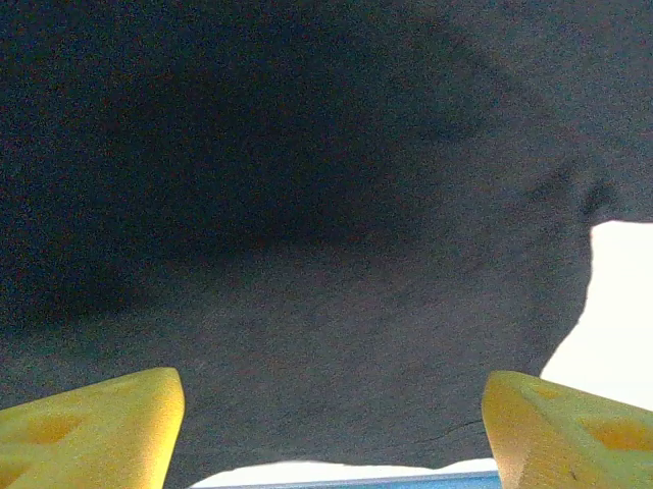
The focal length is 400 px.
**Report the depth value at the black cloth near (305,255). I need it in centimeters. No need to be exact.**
Roughly 12 cm from the viewpoint.

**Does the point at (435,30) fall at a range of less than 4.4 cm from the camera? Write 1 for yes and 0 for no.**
0

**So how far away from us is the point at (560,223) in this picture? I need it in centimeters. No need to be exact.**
Looks like 14 cm.

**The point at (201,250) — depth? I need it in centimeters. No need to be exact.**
Roughly 11 cm from the viewpoint.

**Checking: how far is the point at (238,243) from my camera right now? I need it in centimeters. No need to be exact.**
Looks like 11 cm.

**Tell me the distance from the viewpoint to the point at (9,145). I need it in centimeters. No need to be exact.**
The camera is 9 cm from the point at (9,145).

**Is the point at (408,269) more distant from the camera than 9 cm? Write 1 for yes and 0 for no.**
1

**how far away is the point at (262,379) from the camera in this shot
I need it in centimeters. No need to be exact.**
The point at (262,379) sits about 13 cm away.

